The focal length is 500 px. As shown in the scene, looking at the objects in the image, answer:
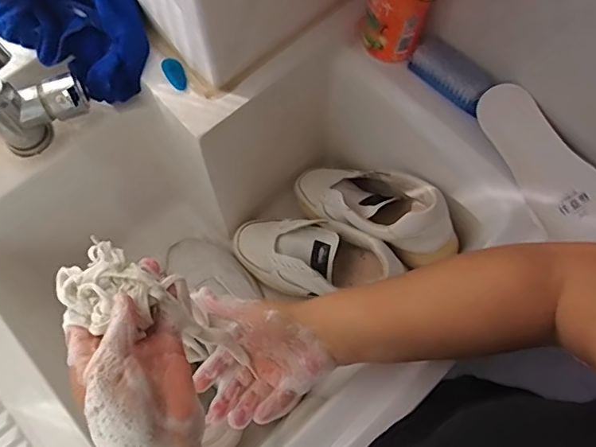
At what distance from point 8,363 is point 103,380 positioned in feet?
0.750

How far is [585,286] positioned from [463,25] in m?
0.309

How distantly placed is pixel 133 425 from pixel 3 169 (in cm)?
36.2

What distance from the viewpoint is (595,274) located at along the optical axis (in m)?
0.333

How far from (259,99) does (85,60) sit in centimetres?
22.4

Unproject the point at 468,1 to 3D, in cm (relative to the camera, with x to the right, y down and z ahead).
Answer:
(16.8, -21.8, 49.3)

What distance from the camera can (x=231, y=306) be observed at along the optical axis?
1.455ft

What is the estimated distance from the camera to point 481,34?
50.4cm

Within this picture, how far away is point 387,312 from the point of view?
386 millimetres

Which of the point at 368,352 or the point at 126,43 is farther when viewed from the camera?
the point at 126,43

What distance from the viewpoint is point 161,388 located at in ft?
1.120

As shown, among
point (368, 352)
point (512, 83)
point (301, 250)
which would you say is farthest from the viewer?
point (301, 250)

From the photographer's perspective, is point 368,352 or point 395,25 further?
point 395,25

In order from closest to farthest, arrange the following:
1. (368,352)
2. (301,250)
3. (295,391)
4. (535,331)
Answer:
(535,331) → (368,352) → (295,391) → (301,250)

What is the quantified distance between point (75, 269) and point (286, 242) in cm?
27.4

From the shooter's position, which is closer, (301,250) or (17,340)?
(17,340)

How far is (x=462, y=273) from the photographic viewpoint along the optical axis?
38.3 cm

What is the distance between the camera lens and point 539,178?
0.508m

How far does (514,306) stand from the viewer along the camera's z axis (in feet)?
1.194

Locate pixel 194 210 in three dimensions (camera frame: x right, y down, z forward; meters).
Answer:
(-0.142, -0.018, 0.695)

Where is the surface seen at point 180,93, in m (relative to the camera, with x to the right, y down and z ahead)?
(-0.123, -0.136, 0.529)

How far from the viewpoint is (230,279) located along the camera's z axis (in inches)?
24.79

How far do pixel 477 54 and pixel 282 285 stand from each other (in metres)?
0.345
